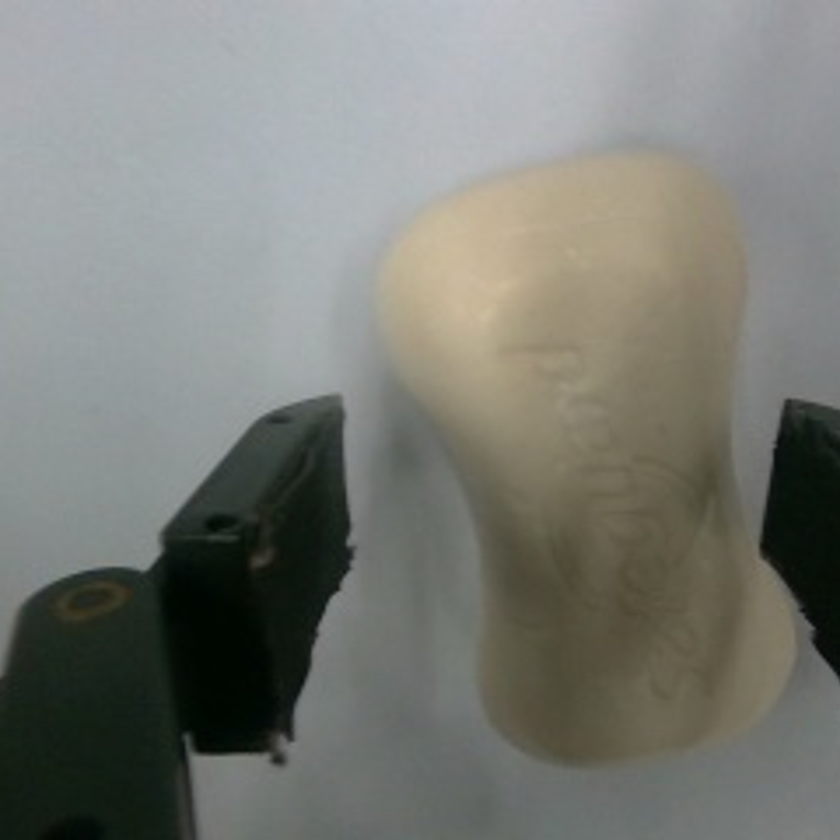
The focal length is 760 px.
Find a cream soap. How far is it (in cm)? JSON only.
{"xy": [600, 474], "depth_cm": 10.5}
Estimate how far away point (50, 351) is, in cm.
13.1
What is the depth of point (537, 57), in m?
0.118
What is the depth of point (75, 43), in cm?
11.7
